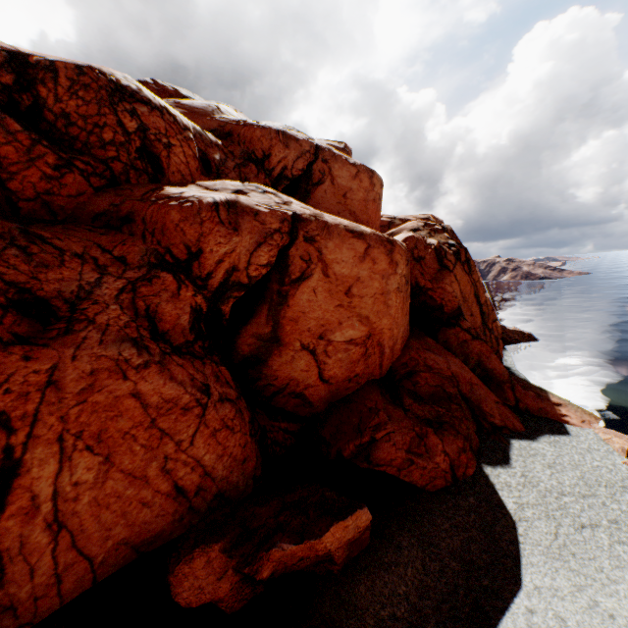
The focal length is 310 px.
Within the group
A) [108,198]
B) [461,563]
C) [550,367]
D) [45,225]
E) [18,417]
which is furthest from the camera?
[550,367]

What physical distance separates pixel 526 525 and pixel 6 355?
18527 millimetres

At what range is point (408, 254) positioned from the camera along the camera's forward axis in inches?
814

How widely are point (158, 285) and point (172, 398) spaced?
16.1 ft

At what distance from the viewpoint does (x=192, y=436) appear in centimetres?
1152

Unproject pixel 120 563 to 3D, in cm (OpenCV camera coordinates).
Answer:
(-611, 787, 990)

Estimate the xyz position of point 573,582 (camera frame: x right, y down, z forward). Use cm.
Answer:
(839, 868, 1016)

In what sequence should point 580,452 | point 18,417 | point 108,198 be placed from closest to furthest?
1. point 18,417
2. point 108,198
3. point 580,452

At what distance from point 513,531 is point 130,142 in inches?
954

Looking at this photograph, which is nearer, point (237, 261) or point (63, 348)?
point (63, 348)

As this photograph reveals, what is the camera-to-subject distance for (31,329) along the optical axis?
10.1m

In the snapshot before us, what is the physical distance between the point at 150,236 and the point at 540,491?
20.4m

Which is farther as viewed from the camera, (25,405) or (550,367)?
(550,367)

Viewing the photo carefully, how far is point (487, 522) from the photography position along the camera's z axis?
12141 millimetres

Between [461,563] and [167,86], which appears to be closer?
[461,563]

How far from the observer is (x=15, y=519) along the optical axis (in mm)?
8477

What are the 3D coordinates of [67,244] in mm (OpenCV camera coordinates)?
(-9001, -2523, 11453)

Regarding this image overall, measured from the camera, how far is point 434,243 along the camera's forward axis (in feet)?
87.5

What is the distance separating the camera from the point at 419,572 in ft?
34.1

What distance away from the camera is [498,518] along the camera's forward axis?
12281 mm

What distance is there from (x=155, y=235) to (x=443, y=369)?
670 inches

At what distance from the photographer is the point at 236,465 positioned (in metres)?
12.4

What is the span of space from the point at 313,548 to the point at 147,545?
5.85 m
